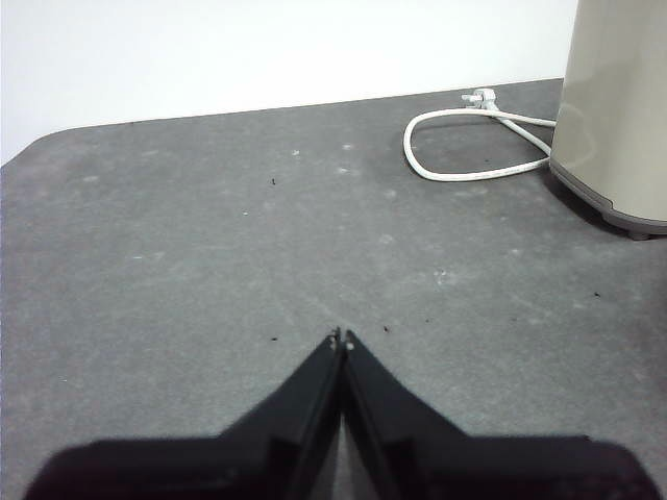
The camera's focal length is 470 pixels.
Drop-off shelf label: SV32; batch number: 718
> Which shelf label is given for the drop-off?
The drop-off shelf label is SV32.
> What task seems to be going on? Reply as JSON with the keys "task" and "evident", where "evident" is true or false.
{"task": "unclear; the gripper is above a mostly empty surface", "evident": false}
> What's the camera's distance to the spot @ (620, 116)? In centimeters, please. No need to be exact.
34 cm
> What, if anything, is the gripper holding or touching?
The gripper doesn't appear to be holding or touching anything.
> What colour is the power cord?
White
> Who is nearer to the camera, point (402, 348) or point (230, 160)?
point (402, 348)
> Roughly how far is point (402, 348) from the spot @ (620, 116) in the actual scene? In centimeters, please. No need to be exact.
23 cm
